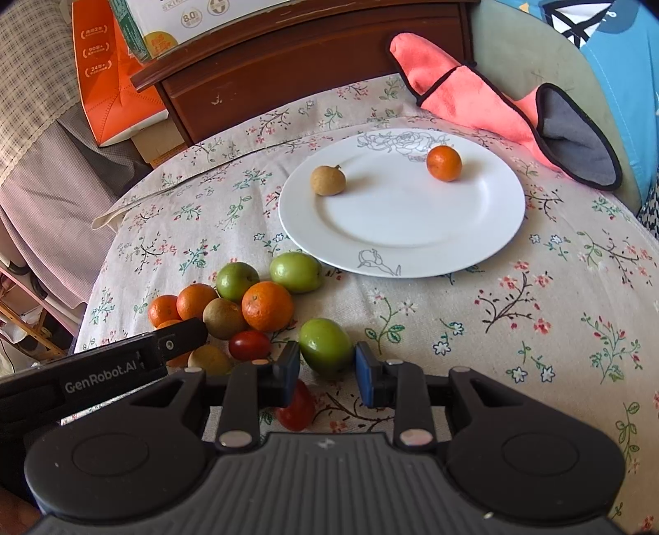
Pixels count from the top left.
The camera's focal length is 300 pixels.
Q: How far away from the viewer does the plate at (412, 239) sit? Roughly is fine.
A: The plate at (412, 239) is at a depth of 8 inches.
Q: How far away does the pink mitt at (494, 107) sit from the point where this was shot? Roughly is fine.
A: The pink mitt at (494, 107) is at a depth of 10 inches.
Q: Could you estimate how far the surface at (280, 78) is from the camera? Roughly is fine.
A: From where the picture was taken, the surface at (280, 78) is about 14 inches away.
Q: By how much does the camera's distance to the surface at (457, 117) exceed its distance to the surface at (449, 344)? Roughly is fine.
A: The surface at (457, 117) is farther from the camera than the surface at (449, 344) by 6 inches.
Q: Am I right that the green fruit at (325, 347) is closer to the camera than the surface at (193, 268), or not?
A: yes
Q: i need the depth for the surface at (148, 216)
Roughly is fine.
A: The z-distance from the camera to the surface at (148, 216) is 14 inches.
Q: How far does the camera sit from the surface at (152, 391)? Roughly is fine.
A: In this image, the depth of the surface at (152, 391) is roughly 3 inches.
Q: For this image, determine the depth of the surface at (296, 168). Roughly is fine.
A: From where the picture was taken, the surface at (296, 168) is about 11 inches away.
